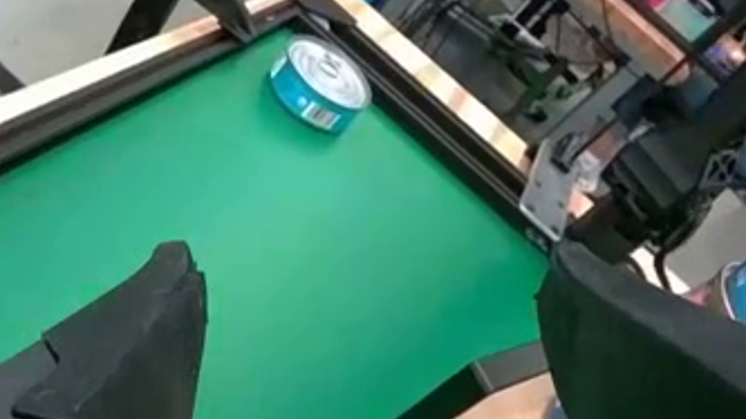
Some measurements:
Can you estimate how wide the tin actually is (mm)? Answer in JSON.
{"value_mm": 78}

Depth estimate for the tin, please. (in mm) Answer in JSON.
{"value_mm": 597}

